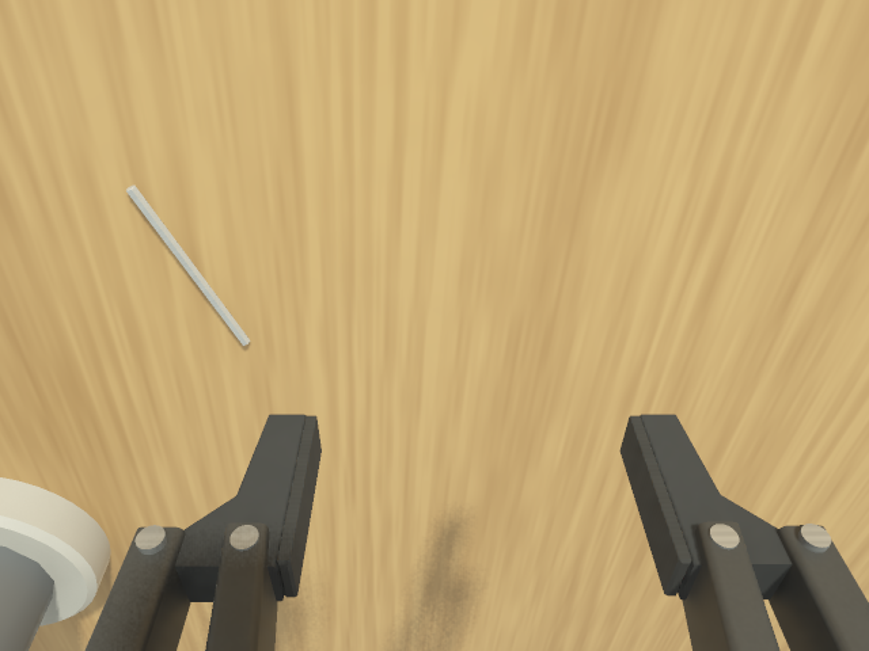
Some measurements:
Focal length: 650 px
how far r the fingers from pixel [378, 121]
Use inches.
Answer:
3.8 inches
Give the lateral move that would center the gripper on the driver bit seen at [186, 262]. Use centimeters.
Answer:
8.6 centimeters left
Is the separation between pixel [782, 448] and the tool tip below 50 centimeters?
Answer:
yep
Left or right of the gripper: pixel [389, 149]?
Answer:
left
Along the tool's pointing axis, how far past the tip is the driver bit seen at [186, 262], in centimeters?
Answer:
8.5 centimeters
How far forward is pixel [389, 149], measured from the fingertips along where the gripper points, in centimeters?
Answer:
8.9 centimeters
